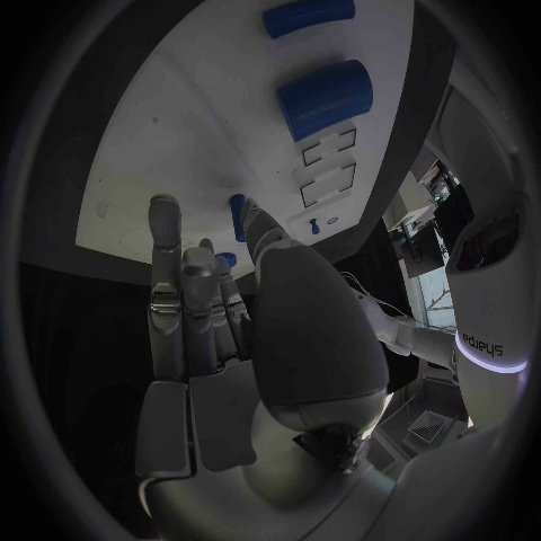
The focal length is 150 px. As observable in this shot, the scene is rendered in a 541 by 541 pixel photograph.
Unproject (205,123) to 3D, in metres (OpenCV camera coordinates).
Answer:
(-0.039, -0.076, 0.077)

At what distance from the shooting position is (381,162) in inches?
6.25

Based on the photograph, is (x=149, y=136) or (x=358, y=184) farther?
(x=358, y=184)

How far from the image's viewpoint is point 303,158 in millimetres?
121

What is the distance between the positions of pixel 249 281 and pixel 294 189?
36.9cm

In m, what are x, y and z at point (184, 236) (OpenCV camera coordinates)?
(-0.102, -0.033, 0.172)

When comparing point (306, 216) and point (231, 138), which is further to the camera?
point (306, 216)

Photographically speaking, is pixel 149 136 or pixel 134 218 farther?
pixel 134 218

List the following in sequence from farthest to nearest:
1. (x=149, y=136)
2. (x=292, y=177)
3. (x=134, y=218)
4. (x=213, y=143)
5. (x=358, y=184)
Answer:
1. (x=358, y=184)
2. (x=292, y=177)
3. (x=134, y=218)
4. (x=213, y=143)
5. (x=149, y=136)

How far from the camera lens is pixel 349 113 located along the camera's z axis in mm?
69

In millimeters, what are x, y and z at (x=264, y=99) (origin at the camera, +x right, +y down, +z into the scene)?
(-1, -91, 78)

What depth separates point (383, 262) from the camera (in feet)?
3.95

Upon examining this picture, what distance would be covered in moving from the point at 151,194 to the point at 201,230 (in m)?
0.08

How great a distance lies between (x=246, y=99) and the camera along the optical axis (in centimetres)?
7.5

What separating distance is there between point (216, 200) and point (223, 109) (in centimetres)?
7.4

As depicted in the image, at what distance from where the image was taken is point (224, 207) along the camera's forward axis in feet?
0.51

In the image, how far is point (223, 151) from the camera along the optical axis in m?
0.10

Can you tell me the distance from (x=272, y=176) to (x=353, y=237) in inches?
15.63

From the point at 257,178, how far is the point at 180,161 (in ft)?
0.25

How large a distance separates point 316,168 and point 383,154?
118 mm

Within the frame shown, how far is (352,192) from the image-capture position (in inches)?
8.13

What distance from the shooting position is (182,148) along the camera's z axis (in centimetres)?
8.4

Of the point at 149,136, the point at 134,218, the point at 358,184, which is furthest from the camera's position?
the point at 358,184
